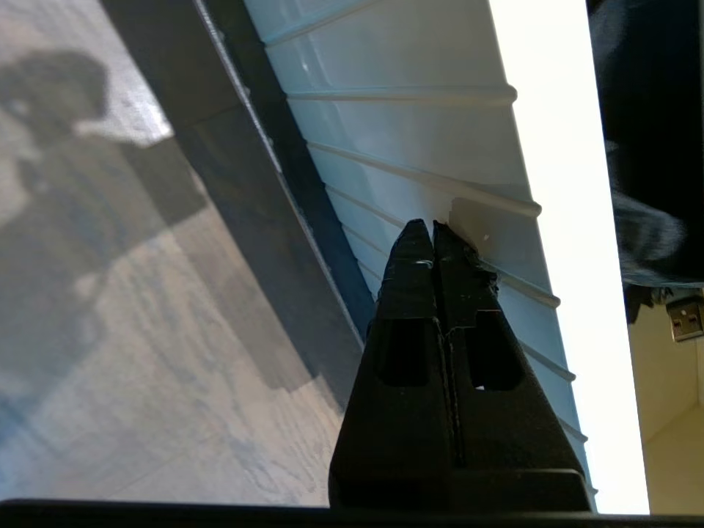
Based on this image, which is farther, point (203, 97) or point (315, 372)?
point (315, 372)

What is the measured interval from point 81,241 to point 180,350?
0.475ft

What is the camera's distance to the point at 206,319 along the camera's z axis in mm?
510

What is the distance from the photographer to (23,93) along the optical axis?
0.40 m

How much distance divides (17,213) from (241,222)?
18.7 centimetres

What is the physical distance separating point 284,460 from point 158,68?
462 millimetres

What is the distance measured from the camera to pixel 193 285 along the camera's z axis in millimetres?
495

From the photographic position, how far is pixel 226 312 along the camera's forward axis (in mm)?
516

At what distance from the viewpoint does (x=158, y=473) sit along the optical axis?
53.9cm

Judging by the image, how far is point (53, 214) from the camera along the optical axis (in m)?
0.43

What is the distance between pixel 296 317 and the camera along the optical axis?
548 millimetres

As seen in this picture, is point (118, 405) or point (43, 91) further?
point (118, 405)

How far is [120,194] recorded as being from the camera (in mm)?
446

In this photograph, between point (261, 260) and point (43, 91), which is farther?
point (261, 260)

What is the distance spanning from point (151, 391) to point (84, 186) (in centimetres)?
21.8

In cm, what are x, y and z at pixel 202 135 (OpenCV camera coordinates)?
(-14.0, -12.2, 45.7)

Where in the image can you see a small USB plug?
(687,319)

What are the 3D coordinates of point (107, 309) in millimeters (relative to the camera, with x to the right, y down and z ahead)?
(-235, 43, 471)
